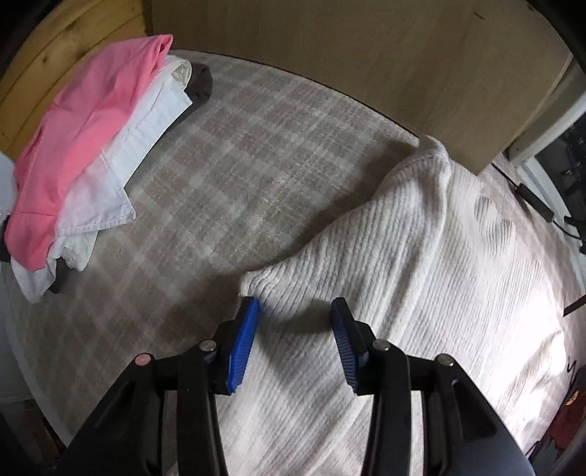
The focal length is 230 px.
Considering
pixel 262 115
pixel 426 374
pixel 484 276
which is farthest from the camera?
pixel 262 115

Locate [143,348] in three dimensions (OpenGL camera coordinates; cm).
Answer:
(-9.9, -7.1, -11.3)

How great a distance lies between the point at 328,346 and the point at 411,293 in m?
0.06

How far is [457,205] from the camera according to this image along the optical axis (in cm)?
13.8

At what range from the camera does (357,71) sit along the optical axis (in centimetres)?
17.6

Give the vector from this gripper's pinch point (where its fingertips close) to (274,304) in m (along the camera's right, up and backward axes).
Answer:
(-0.011, 0.001, 0.005)

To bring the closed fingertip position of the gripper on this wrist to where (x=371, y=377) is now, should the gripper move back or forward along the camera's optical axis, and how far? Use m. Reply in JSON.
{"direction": "back", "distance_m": 0.064}

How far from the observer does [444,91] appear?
0.14 m

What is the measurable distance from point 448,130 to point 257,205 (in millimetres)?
204

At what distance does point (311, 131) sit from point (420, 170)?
86 millimetres

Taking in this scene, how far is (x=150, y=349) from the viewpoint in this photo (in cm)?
11.3

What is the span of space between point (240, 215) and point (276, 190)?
0.03 meters

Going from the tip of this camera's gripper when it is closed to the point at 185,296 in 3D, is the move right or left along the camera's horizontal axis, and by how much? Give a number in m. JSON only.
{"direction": "left", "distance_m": 0.066}

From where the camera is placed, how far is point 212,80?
17.5 centimetres

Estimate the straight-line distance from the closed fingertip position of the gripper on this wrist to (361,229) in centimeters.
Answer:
5.9

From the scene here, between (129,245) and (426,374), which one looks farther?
(129,245)

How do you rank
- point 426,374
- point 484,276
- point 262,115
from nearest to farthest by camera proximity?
point 426,374, point 484,276, point 262,115

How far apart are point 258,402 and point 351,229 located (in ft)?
0.40

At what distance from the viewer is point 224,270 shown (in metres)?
0.13

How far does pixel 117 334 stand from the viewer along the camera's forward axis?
114 mm

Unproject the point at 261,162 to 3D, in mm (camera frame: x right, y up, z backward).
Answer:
(-21, 54, -146)

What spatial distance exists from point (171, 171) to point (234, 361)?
0.14 m

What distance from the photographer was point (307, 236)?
13.3cm

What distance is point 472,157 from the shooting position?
167mm

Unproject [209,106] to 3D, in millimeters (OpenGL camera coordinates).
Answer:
(-74, 121, -164)

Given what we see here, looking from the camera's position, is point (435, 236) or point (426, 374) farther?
point (435, 236)
